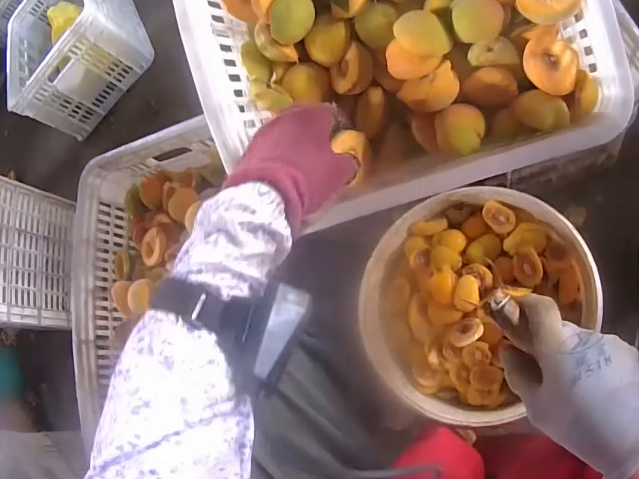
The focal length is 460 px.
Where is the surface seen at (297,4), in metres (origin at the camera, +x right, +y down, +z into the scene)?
(-0.028, -0.223, 0.401)

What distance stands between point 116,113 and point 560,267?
1.156 meters

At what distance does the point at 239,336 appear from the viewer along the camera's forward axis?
0.901ft

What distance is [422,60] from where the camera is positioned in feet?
1.215

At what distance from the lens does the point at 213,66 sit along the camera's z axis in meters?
0.403

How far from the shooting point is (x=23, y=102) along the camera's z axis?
3.083 feet

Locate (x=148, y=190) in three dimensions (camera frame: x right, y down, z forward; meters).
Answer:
(-0.289, -0.078, 0.733)

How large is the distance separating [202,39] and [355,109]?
0.585ft

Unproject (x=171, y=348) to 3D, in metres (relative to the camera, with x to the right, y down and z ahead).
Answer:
(-0.089, 0.064, 0.257)

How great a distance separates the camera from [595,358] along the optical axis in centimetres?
24.1

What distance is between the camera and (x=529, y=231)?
47.4 centimetres

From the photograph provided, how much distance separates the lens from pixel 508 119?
370 mm

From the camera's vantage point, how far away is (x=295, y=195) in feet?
1.091

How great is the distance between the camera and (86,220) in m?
0.713
